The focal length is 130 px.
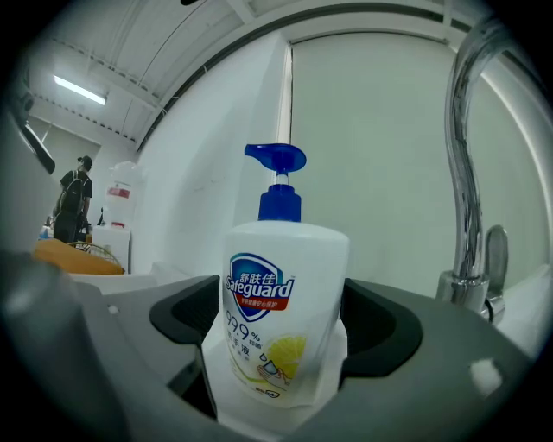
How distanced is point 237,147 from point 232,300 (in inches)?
10.22

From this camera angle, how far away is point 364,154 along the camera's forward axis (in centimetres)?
26.4

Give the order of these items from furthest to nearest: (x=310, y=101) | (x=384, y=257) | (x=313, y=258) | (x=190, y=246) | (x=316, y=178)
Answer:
(x=310, y=101) > (x=316, y=178) > (x=190, y=246) > (x=384, y=257) > (x=313, y=258)

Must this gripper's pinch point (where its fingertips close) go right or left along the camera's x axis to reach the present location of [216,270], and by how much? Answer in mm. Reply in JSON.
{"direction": "left", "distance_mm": 94}

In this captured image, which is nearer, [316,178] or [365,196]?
[365,196]

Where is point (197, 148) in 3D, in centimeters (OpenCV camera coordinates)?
(-23.5, -20.2, 32.7)

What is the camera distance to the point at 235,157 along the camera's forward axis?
0.233m

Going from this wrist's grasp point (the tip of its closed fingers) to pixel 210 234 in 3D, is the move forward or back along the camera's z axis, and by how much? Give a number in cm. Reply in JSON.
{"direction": "forward", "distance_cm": 11.5}

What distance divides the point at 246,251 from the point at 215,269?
0.572 ft

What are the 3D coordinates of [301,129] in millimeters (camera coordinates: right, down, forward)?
(78, -271, 354)

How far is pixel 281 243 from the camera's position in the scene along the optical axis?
69 mm

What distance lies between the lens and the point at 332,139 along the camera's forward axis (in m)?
0.306

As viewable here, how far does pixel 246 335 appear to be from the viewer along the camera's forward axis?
61mm

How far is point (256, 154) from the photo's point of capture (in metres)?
0.097

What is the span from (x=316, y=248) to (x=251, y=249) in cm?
3.4

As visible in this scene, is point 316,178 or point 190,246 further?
point 316,178

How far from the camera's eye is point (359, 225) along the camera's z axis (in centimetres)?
24.5

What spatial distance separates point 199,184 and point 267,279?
0.292m

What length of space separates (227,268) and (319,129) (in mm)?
412

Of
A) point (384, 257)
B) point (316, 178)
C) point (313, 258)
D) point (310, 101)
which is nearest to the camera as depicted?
point (313, 258)

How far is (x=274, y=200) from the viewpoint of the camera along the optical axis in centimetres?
8.5

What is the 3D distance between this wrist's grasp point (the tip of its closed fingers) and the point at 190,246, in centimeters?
22.5

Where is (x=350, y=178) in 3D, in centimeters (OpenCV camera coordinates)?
(16.9, -8.9, 27.1)

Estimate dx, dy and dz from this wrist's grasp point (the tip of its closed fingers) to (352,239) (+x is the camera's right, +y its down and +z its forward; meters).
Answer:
(0.164, -0.006, 0.138)

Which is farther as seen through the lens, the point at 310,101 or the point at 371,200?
the point at 310,101

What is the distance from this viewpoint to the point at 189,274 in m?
0.230

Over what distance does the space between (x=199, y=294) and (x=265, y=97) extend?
0.429 m
